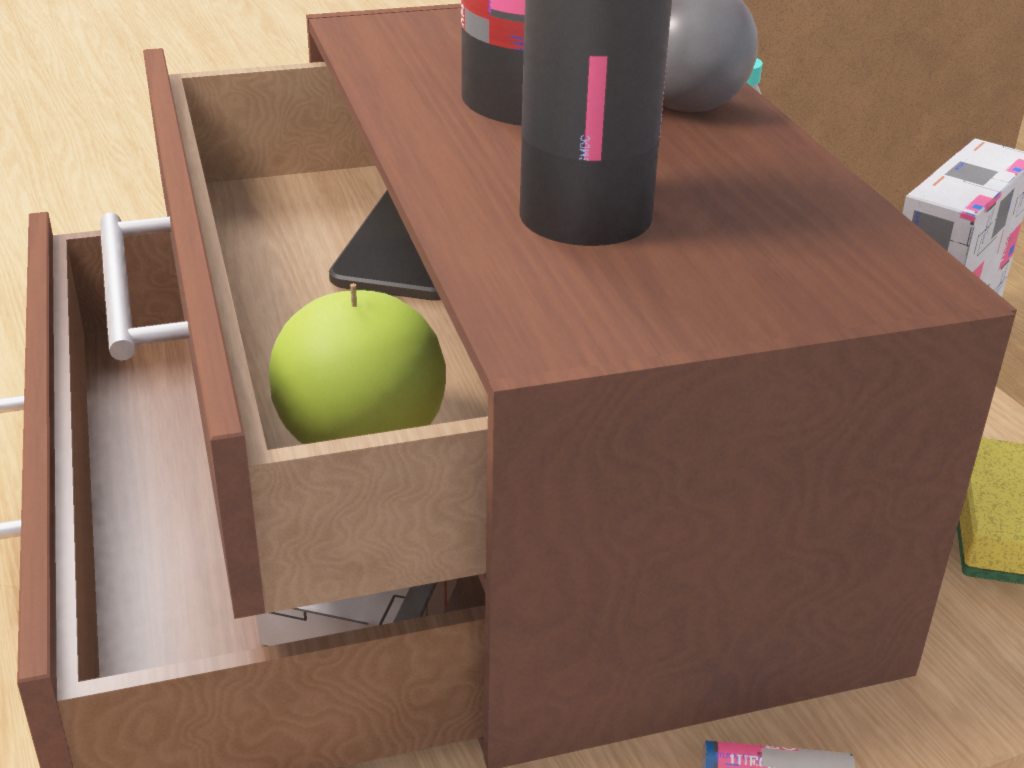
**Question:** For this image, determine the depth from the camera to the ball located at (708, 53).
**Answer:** Estimated at 648 millimeters.

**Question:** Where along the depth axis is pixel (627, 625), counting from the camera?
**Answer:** Approximately 559 millimeters.

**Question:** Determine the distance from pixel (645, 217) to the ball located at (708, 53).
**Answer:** I get 125 millimeters.

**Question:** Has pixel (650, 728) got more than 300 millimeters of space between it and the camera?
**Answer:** Yes

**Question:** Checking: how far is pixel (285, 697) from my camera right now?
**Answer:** I'd say 543 millimeters.

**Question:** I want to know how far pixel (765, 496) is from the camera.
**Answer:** 540 millimeters, roughly.

